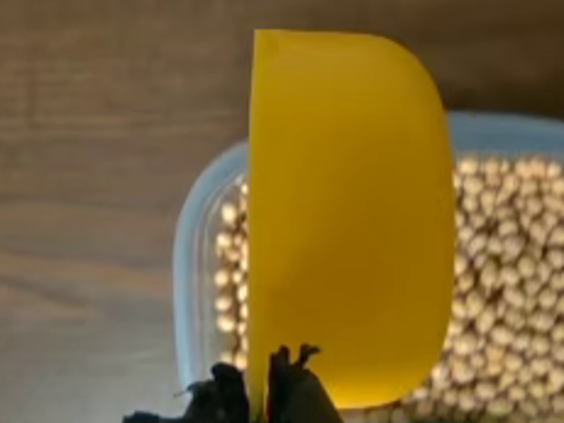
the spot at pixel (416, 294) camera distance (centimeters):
11.5
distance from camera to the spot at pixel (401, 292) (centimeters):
11.5
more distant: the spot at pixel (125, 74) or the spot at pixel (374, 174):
spot at pixel (125, 74)
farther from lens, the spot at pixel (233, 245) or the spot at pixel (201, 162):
spot at pixel (201, 162)
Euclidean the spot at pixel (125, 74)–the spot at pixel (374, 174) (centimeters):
24.7
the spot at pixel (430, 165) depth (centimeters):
11.8
